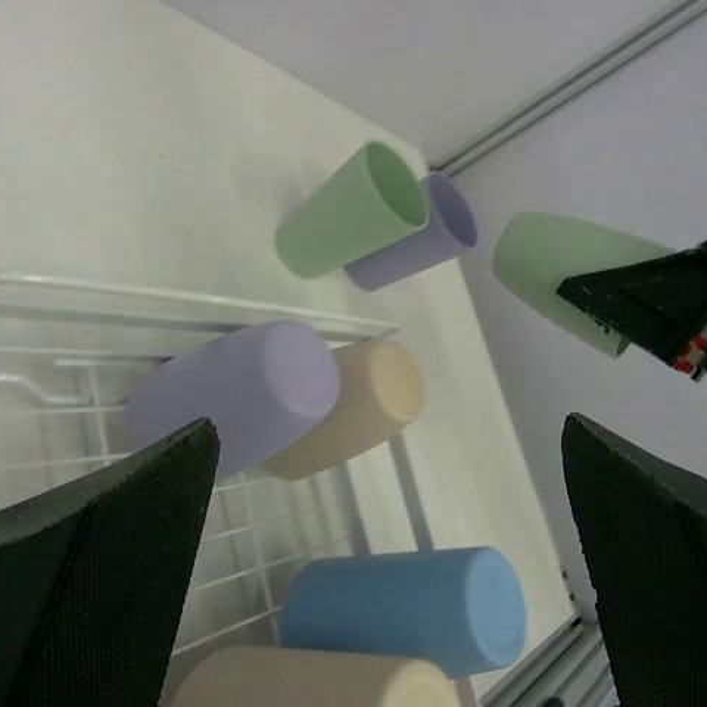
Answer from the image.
1. Using the blue cup at 444,607 as the baseline, is the mouth-up green cup at 371,205 farther from the camera or closer to it?
A: farther
B: closer
A: farther
2. Which direction in the image, down or up, should the blue cup at 444,607 be moved toward the beige cup at 380,398?
A: up
B: down
A: up
3. Hey, in this wrist-cam shot, is the blue cup at 444,607 down or up from the mouth-up green cup at 371,205?
A: up
B: down
B: down
4. quick one: in the image, would the purple cup at 267,379 go down or up to get to the blue cup at 444,607?
A: up
B: down
B: down
